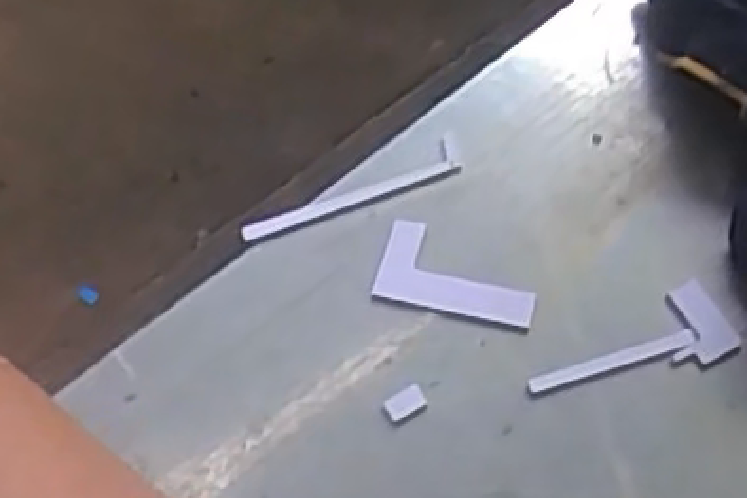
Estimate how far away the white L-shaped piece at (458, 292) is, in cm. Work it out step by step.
Edges: (378, 265), (535, 299)
Real size ≈ 8.3 cm
Size in pixels = sqrt((535 - 378)^2 + (299 - 265)^2) = 161 px
Focal length ≈ 1180 px
Distance = focal length * real size / size in pixels = 1180 * 8.3 / 161 = 60.8 cm
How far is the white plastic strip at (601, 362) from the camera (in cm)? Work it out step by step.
Edges: (527, 391), (693, 337)
Real size ≈ 8.6 cm
Size in pixels = sqrt((693 - 527)^2 + (391 - 337)^2) = 175 px
Distance = focal length * real size / size in pixels = 1180 * 8.6 / 175 = 58.0 cm
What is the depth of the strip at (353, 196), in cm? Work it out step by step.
Edges: (244, 243), (456, 150)
Real size ≈ 12.6 cm
Size in pixels = sqrt((456 - 244)^2 + (243 - 150)^2) = 232 px
Distance = focal length * real size / size in pixels = 1180 * 12.6 / 232 = 64.1 cm
